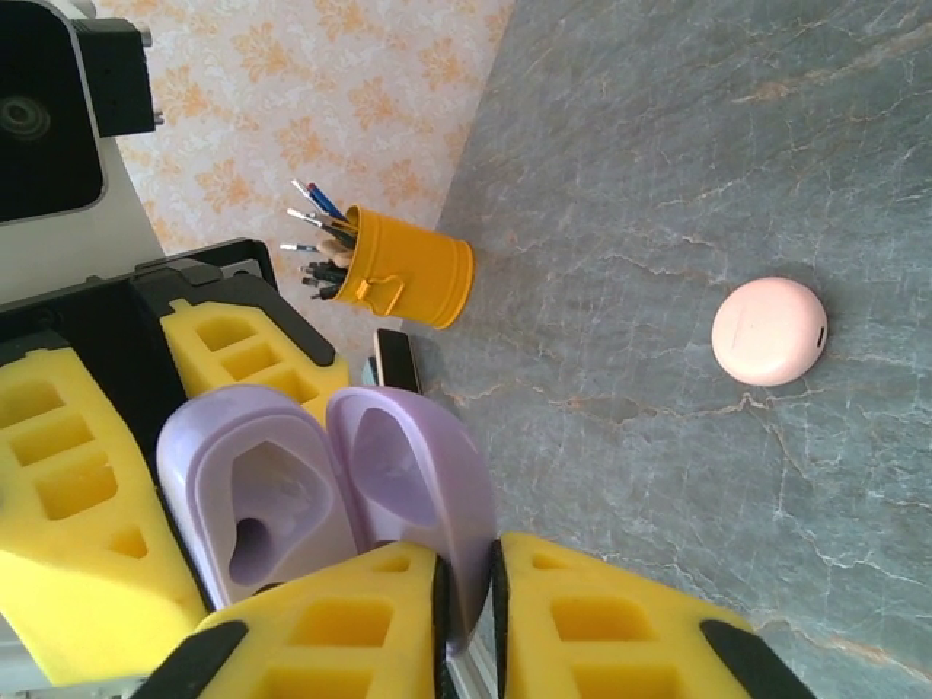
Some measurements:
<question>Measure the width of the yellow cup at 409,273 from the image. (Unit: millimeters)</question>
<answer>114</answer>
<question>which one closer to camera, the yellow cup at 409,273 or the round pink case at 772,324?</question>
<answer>round pink case</answer>
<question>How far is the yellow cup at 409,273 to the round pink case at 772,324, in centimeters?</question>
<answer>32.7</answer>
